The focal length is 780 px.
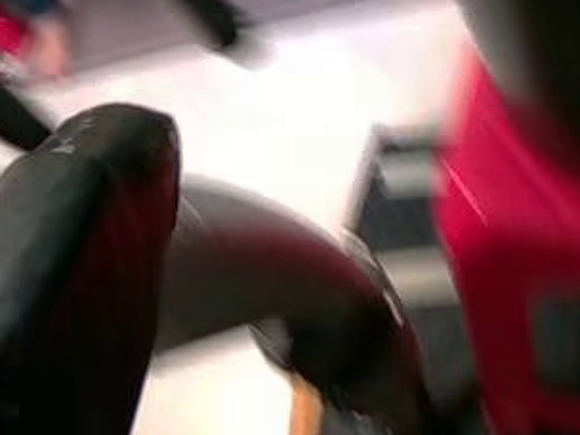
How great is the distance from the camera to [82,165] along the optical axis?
7.6 centimetres

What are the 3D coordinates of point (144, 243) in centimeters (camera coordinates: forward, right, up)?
(8.6, -1.6, -0.3)

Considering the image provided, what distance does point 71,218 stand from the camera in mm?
70

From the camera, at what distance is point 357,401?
0.617 metres

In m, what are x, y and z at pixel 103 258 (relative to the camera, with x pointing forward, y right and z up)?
(0.073, -0.017, -0.004)

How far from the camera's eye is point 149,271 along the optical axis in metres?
0.090

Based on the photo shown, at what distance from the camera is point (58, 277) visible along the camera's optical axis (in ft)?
0.215

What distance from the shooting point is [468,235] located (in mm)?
440

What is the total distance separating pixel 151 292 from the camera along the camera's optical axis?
91 mm

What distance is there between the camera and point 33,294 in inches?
2.52

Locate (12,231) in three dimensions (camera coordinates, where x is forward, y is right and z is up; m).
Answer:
(0.068, -0.023, -0.001)

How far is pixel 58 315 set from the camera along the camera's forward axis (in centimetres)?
6.5
